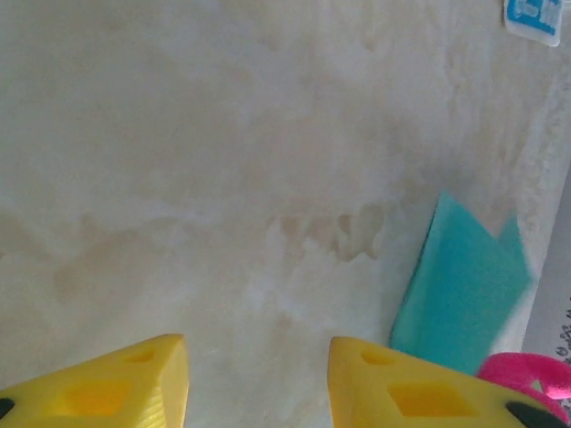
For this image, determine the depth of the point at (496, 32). Roughly 276 millimeters.
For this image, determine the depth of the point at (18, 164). Roughly 78 millimeters.
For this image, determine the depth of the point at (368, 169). Roughly 185 millimeters.
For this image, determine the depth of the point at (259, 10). Roughly 118 millimeters.
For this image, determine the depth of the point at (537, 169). Roughly 473 millimeters.
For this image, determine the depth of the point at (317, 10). Roughly 137 millimeters.
